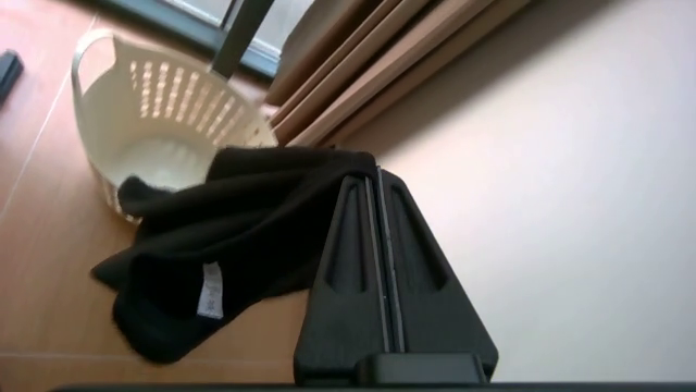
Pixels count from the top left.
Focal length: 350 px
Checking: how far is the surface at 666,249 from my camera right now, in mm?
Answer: 476
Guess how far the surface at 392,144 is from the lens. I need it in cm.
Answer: 103.9
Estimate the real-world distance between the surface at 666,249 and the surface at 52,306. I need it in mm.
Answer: 1168
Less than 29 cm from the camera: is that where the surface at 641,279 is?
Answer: no
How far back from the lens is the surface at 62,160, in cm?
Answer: 87.7
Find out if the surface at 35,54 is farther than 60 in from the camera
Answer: no
